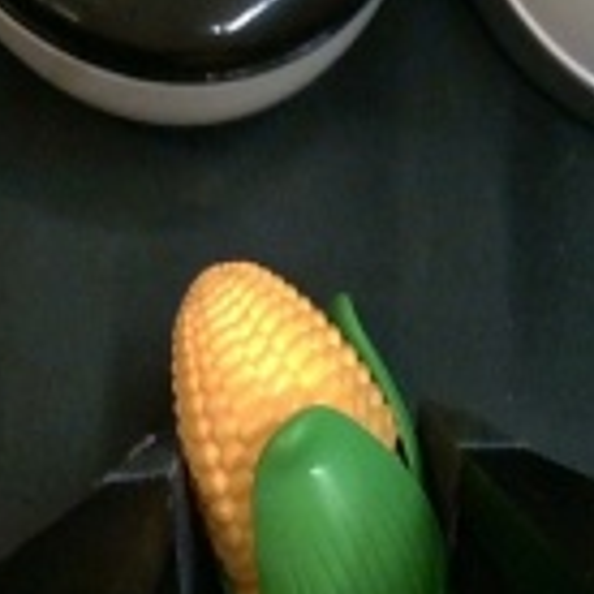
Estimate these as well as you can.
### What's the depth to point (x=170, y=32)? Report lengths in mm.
Approx. 133 millimetres.

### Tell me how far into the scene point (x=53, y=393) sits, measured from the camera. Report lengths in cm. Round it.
Approx. 15 centimetres.

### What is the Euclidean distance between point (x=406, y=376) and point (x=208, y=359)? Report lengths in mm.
Approx. 63 millimetres.

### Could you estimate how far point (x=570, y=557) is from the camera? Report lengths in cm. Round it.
Approx. 8 centimetres.

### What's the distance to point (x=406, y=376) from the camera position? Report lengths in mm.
Approx. 168 millimetres.

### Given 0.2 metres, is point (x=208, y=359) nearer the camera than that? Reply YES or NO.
YES.

